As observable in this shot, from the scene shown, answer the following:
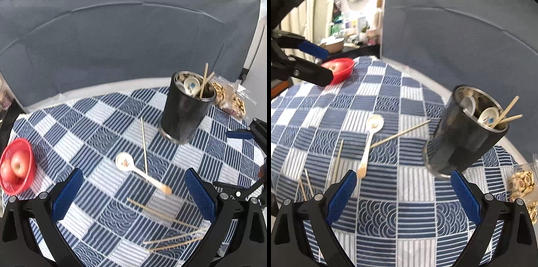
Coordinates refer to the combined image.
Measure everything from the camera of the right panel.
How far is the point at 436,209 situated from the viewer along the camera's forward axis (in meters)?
0.208

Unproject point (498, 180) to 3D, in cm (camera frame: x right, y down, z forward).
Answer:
(25.8, 12.6, 25.4)

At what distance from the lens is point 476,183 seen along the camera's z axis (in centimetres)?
24.5

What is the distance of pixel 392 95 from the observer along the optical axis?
0.396 metres

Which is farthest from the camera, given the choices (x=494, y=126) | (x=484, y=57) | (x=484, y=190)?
(x=484, y=57)

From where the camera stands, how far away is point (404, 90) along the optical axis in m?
0.419

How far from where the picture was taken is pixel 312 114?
0.307m

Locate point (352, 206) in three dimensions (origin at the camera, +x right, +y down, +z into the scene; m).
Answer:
(-0.096, 0.134, 0.190)

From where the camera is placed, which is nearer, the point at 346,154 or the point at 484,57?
the point at 346,154

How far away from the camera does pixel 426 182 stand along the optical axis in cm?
24.0

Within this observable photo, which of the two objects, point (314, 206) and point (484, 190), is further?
point (484, 190)

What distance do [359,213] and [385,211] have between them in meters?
0.049

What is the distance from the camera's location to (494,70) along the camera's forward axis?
272mm

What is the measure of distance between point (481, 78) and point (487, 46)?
0.109m

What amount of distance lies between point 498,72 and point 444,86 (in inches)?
9.15

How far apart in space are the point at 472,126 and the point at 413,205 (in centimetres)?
17.3

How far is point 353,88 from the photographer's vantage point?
39.8 cm
